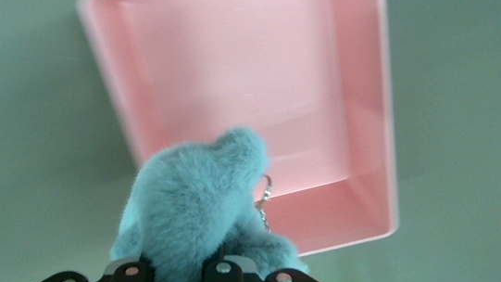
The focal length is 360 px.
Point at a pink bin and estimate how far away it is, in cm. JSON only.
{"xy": [261, 37], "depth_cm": 39.6}
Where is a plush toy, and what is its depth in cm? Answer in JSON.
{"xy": [190, 207], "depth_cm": 12.6}
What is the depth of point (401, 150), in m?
0.46
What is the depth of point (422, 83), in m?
0.43
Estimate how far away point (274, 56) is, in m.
0.40
